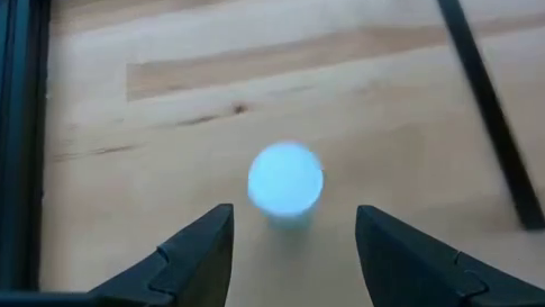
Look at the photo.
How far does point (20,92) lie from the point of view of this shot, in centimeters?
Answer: Approx. 20.0 cm
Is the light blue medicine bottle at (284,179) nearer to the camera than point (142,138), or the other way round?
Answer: The light blue medicine bottle at (284,179)
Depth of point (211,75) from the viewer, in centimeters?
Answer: Approx. 21.4 cm
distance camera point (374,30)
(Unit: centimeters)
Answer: Approx. 21.5 cm
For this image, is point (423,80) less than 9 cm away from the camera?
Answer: No
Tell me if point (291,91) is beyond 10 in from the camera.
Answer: No
